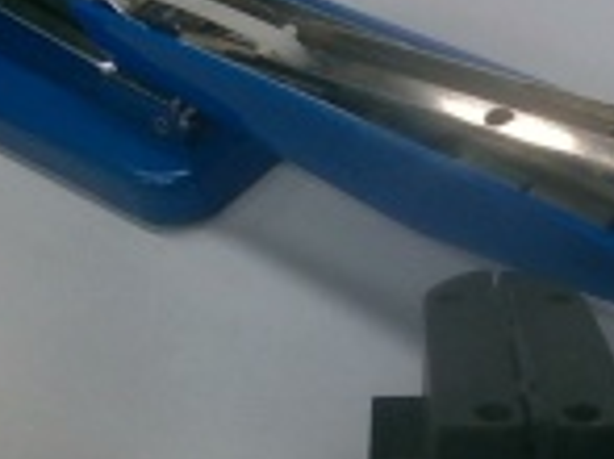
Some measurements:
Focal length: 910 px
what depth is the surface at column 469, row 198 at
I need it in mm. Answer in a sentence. From the lens, the surface at column 469, row 198 is about 126 mm away.
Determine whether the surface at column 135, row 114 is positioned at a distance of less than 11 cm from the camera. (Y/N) N
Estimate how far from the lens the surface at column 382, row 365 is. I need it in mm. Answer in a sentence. The surface at column 382, row 365 lies at roughly 145 mm from the camera.
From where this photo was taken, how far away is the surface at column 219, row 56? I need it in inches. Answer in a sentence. The range from the camera to the surface at column 219, row 56 is 5.9 in.
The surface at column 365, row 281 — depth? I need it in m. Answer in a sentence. In camera coordinates, the surface at column 365, row 281 has a depth of 0.157 m.
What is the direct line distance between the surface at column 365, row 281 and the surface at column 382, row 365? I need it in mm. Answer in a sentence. The surface at column 365, row 281 and the surface at column 382, row 365 sit about 18 mm from each other.
